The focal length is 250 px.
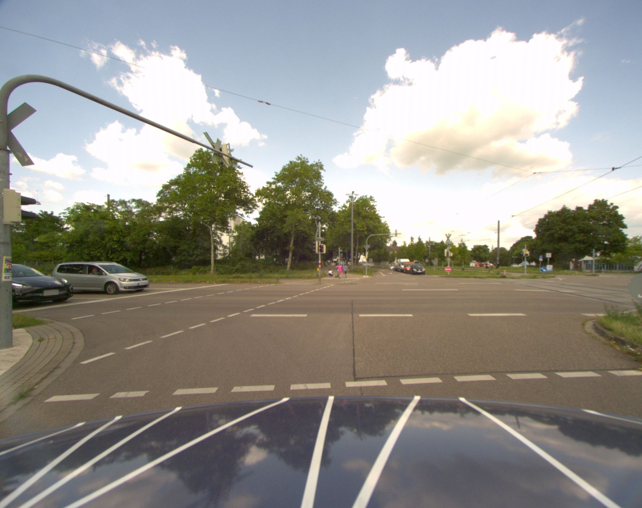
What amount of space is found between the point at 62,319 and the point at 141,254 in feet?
102

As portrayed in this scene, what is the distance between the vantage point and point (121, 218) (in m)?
35.6

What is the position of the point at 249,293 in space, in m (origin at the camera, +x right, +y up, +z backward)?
(-3.78, -2.12, -13.74)

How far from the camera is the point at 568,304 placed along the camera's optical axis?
8.87 m

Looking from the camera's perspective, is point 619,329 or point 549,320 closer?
point 619,329

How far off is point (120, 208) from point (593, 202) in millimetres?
76125

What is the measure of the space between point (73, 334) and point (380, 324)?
7559 mm

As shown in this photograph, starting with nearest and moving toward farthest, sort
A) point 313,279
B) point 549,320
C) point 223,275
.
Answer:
point 549,320 → point 313,279 → point 223,275

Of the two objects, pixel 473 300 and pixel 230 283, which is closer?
pixel 473 300

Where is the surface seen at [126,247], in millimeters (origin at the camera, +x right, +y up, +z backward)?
(-24126, 729, -32905)

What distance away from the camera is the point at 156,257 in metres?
35.0

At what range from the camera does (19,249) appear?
41.1 metres

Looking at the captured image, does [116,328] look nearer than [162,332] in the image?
No

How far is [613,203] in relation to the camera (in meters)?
43.7

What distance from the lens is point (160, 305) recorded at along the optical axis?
1048 cm

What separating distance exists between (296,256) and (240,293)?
1040 inches

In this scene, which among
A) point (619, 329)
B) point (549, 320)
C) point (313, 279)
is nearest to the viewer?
point (619, 329)

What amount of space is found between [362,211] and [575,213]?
37616mm

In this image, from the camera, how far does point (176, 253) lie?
3673cm

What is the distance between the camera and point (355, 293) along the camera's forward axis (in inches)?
514

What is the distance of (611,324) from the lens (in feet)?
17.2

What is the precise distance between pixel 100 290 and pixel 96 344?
31.4 ft

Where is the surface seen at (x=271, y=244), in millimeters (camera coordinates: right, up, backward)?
(-7091, 1304, -37301)
